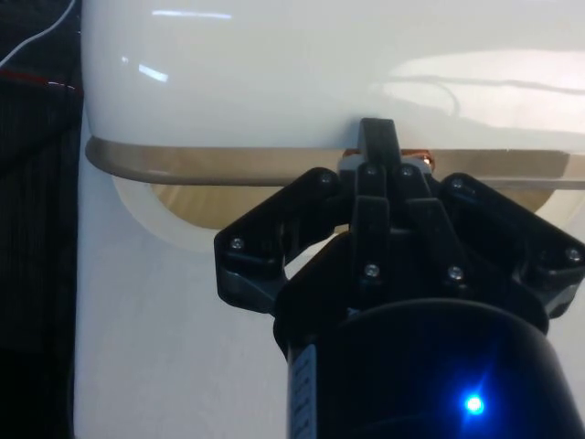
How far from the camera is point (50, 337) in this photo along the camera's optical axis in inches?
58.09

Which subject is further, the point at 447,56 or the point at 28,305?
the point at 28,305

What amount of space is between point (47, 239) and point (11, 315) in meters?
0.260

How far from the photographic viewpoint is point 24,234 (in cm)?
135.4

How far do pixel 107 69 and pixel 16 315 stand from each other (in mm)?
1383

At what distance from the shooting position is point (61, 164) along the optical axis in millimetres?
1281

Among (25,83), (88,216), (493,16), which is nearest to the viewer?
(493,16)

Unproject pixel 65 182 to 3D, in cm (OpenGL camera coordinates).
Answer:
(-53.0, 10.8, -129.8)

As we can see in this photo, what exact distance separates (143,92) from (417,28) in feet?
0.412

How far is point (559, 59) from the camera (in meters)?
0.253

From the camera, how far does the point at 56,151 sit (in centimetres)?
126.8

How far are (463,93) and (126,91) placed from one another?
155 mm

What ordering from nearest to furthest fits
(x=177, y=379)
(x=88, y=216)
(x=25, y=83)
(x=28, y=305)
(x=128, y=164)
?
(x=128, y=164) → (x=88, y=216) → (x=177, y=379) → (x=25, y=83) → (x=28, y=305)

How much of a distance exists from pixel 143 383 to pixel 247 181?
1.499 feet

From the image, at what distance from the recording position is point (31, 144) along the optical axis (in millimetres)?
977

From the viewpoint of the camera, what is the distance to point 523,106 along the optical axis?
10.34 inches

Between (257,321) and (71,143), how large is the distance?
33.23 inches

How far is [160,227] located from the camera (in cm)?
41.7

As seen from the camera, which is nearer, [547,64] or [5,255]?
[547,64]

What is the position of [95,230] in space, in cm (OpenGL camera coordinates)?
(-20.4, -0.1, -57.3)

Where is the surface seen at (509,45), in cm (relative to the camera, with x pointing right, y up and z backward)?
(9.6, 8.2, -25.0)

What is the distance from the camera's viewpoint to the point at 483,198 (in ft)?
0.577
